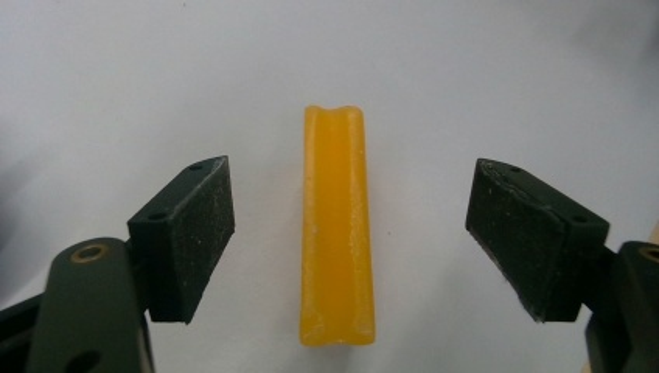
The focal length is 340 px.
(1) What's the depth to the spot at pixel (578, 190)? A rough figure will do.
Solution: 23cm
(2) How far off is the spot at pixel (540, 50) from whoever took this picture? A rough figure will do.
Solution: 27cm
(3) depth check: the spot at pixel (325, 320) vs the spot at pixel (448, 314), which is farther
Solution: The spot at pixel (448, 314)
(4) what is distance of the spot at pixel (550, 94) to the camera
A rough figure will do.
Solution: 26cm
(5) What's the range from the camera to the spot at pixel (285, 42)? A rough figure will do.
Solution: 26cm
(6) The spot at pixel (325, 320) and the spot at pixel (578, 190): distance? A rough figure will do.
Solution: 20cm
